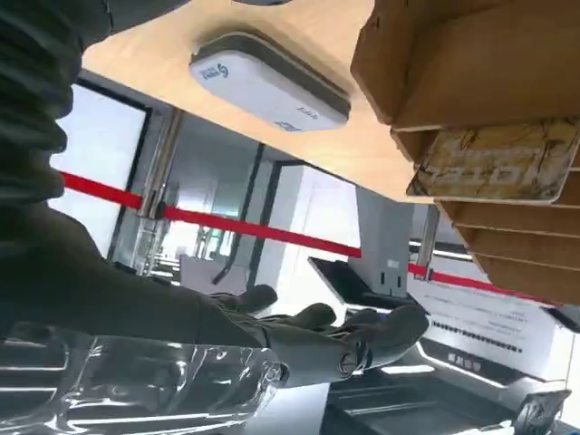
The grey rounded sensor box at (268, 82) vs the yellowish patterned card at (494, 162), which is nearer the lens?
The yellowish patterned card is the nearer one.
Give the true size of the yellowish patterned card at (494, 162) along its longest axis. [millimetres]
Estimated 48 millimetres.
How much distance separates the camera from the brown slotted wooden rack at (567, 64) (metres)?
Approximately 0.122 metres.
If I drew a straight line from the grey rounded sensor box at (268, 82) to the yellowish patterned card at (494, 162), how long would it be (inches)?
About 8.5 inches.
